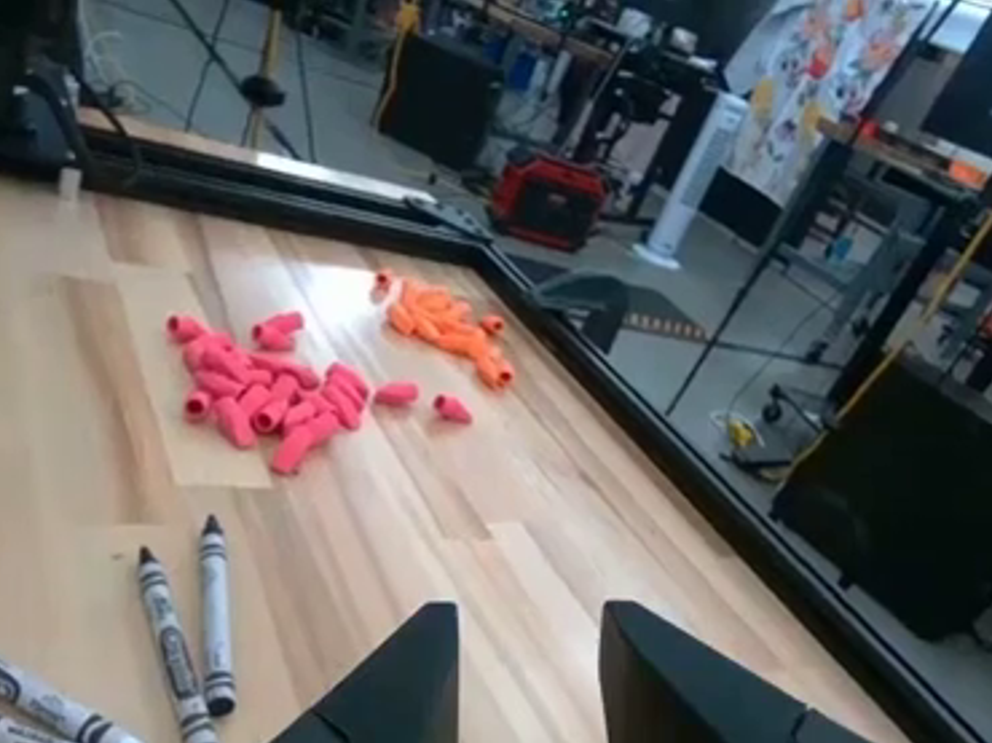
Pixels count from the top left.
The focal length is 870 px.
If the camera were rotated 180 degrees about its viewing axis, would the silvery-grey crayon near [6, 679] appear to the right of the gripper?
Yes
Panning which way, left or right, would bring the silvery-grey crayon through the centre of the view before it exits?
Left
